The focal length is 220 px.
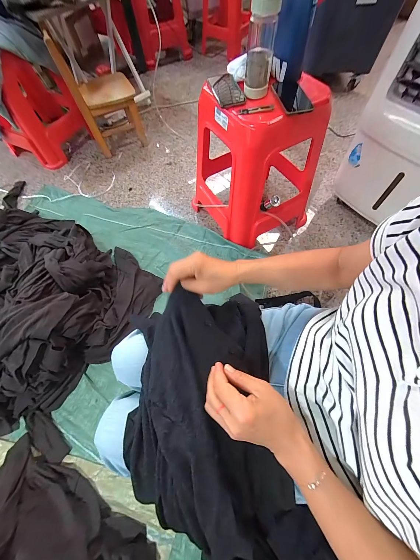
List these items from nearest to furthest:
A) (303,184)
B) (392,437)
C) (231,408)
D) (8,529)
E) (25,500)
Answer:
(392,437)
(231,408)
(8,529)
(25,500)
(303,184)

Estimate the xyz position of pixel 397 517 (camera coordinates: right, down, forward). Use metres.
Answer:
(0.187, 0.237, 0.222)

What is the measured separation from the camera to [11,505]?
0.584 metres

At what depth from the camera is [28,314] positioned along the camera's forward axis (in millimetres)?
676

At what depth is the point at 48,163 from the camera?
121.3cm

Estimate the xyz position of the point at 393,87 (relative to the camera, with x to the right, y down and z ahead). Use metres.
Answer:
(0.561, -0.590, 0.681)

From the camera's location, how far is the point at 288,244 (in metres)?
0.990

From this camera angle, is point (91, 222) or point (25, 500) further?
point (91, 222)

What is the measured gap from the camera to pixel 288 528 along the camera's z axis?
0.515 meters

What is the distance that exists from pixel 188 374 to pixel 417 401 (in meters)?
0.272

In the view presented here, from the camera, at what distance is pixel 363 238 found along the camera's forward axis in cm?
99.0

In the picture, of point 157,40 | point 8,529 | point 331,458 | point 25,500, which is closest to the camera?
point 331,458

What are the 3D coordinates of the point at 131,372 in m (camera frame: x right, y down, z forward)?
(-0.148, 0.175, 0.419)

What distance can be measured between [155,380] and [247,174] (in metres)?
0.669

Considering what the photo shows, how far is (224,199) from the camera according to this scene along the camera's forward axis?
1.128m

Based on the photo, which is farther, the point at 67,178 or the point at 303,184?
the point at 67,178

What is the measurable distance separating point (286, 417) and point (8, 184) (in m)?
1.660

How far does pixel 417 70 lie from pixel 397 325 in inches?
34.07

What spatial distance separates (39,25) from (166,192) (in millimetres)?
788

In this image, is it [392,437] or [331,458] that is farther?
[331,458]

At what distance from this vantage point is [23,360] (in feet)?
2.104

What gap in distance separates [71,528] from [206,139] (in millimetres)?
1201

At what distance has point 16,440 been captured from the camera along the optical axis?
69.9cm
